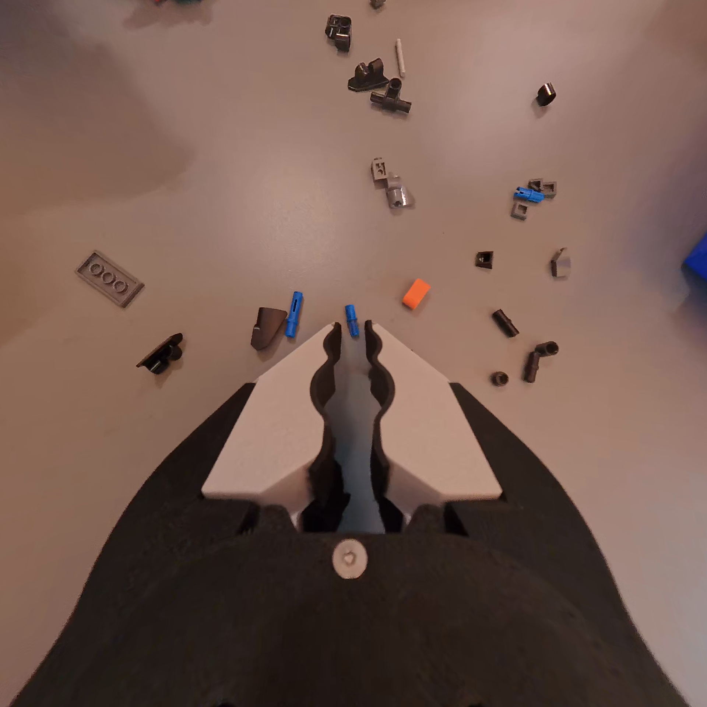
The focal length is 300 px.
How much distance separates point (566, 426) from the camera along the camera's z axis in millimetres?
153

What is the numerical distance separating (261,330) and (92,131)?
6.16 inches

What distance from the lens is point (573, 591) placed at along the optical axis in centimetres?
4.9

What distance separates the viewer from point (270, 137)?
173mm

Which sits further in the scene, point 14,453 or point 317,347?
point 14,453

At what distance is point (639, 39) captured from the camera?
187mm

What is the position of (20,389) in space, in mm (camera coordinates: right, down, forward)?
(-167, 18, 148)

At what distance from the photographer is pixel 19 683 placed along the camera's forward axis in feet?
0.43

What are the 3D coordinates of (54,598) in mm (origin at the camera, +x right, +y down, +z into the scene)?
(-136, 112, 135)

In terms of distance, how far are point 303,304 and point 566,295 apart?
0.14 metres

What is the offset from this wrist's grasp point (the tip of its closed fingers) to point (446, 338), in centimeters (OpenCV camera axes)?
(4.9, 0.7, 0.6)

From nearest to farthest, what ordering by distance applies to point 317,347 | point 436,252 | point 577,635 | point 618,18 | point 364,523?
1. point 577,635
2. point 317,347
3. point 364,523
4. point 436,252
5. point 618,18

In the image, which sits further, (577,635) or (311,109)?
(311,109)

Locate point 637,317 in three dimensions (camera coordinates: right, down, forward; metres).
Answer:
(0.155, -0.020, 0.162)

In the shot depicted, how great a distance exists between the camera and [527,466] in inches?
2.72

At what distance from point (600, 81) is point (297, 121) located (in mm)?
187

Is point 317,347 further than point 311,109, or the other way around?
point 311,109

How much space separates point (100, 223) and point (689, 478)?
33.6cm

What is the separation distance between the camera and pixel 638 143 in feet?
0.58

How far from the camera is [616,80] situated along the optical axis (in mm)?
183

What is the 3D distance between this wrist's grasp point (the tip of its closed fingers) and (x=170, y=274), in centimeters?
10.3

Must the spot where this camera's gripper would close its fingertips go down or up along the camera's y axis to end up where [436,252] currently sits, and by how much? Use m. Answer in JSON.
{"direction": "up", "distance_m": 0.041}

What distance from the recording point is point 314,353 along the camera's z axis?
108 mm

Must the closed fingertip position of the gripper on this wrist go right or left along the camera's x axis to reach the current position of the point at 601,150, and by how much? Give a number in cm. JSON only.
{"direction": "right", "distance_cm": 14.7}

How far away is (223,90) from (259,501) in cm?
22.7

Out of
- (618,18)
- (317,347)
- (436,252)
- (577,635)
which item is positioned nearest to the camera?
(577,635)

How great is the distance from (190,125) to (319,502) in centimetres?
22.0
